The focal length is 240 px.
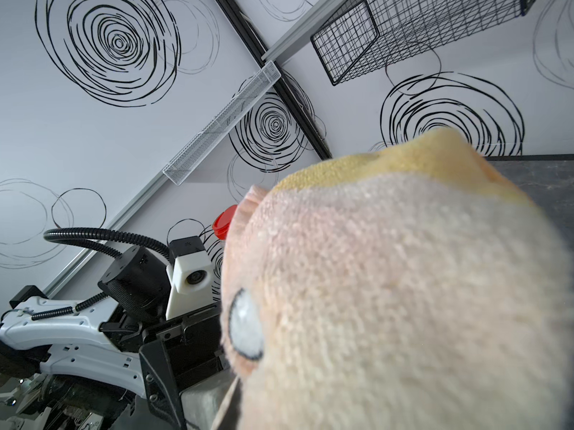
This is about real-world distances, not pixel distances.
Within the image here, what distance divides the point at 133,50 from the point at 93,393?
938mm

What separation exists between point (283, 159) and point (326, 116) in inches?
8.09

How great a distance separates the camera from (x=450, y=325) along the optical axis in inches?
1.91

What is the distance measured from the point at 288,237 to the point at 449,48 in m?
0.586

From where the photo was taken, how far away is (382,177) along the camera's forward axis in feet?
0.204

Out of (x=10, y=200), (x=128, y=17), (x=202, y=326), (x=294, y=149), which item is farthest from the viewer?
(x=294, y=149)

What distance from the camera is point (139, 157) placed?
2.222 feet

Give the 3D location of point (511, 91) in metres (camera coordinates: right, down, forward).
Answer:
(0.404, -0.208, 0.444)

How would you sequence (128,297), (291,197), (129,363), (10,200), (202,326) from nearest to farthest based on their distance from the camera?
(291,197), (202,326), (128,297), (129,363), (10,200)

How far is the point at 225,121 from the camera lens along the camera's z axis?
72.3 cm

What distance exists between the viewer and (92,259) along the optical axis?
651mm

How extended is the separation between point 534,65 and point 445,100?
0.146 m

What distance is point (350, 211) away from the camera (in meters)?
0.059

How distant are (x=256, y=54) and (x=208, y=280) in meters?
0.762

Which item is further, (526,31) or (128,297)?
(526,31)

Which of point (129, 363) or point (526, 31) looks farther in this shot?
point (129, 363)

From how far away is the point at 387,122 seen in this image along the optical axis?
684mm

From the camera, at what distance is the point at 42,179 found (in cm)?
58.3

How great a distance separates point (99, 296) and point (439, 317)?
0.467 m

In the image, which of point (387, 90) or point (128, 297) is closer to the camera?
point (128, 297)

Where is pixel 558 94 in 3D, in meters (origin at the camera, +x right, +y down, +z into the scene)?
(0.443, -0.184, 0.406)

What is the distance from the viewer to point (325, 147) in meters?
0.961

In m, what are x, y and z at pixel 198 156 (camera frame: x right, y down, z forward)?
(-0.256, -0.159, 0.688)
